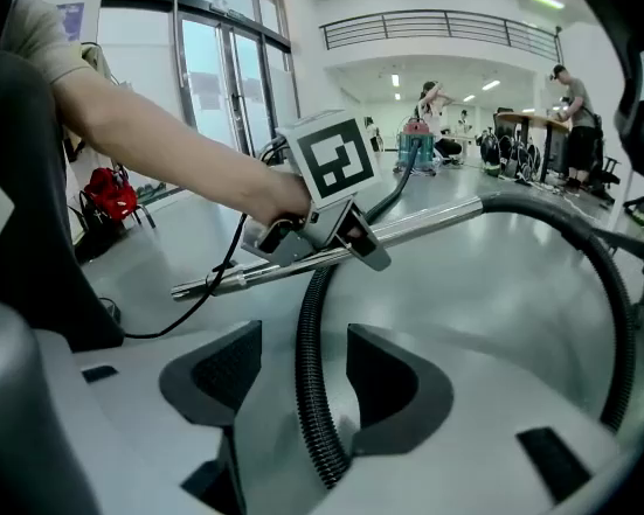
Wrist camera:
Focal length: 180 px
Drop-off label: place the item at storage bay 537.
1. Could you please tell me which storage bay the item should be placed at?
The item should be placed at storage bay 537.
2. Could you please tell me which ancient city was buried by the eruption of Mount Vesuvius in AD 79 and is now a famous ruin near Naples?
Pompeii
3. Need to know if point (x=286, y=187) is further from the camera than point (x=302, y=154). (yes/no)
yes
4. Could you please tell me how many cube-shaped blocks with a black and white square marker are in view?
Just one
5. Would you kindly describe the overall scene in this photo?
A bright indoor space with a shiny floor, glass doors and an upper railing is seen from a gripper's camera. In front, someone's arm reaches toward a device with a black and white marker, beside a metal tube joined to a black hose. Other people and a round table can be seen in the background.
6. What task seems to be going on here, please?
Handling a vacuum cleaner's tube with grippers
7. Of the hose seen at (x=311, y=345) and the teal vacuum cleaner seen at (x=417, y=145), which lies nearer to the camera?
Should be the hose.
